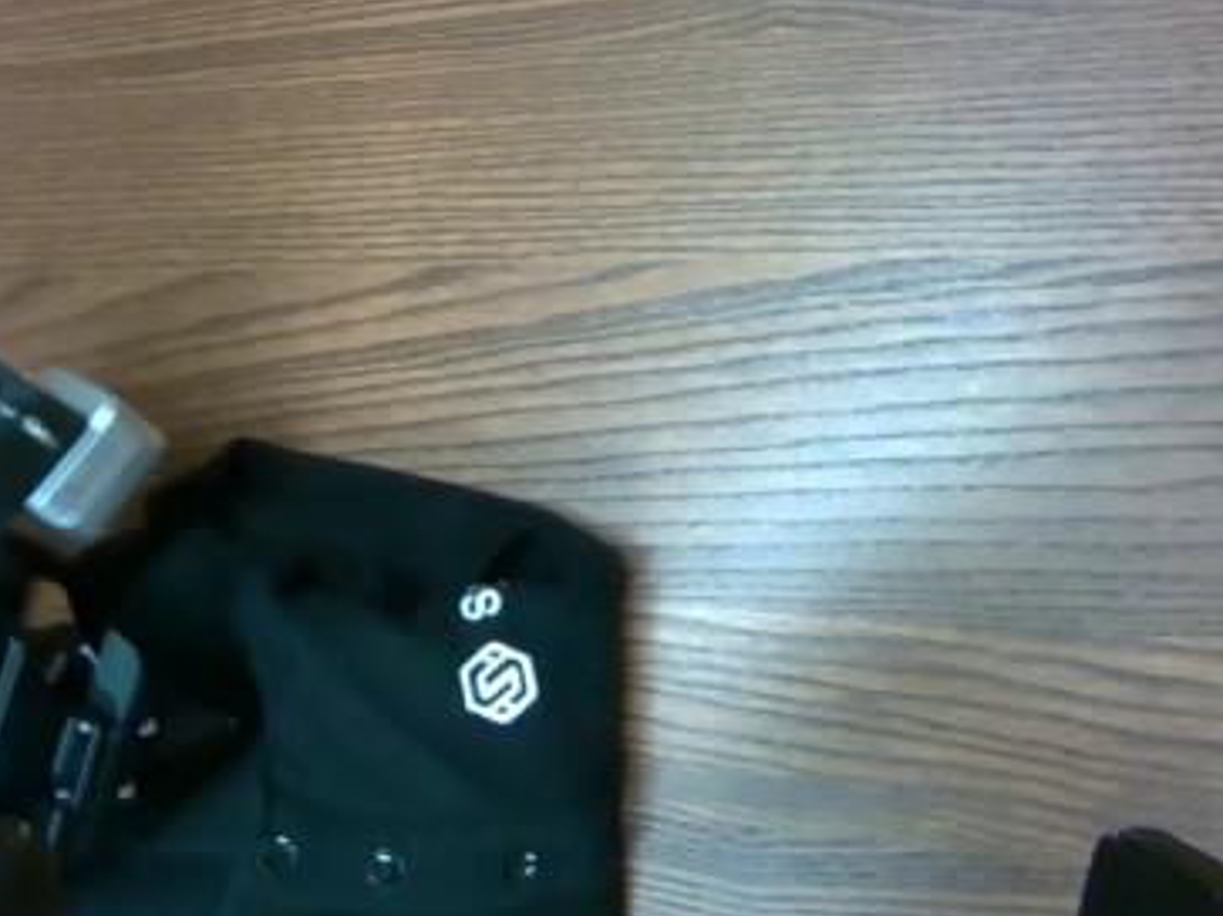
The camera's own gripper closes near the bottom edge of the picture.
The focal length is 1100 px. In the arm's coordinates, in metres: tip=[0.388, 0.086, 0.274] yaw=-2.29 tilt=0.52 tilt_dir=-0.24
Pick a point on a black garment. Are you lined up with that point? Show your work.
Black garment: pixel (372, 873)
Going straight down, the gripper lands at: (788, 615)
Gap right in the image ≈ -0.139 m
Gap up in the image ≈ -0.091 m
Image right, in the arm's axes = (cos(yaw), sin(yaw)) = (cos(-2.29), sin(-2.29)) = (-0.659, -0.752)
Image up, in the arm's axes = (-sin(yaw), cos(yaw)) = (0.752, -0.659)
Move = gap right × image right + gap up × image up = -0.139 × (-0.659, -0.752) + (-0.091) × (0.752, -0.659) = (0.023, 0.164) m
Goal = tip + move = (0.388, 0.086) + (0.023, 0.164) = (0.411, 0.250) m
Length of the move = √(0.023² + 0.164²) = 0.166 m
Lined up (within 0.02 m)? 0.166 ≥ 0.02, so no
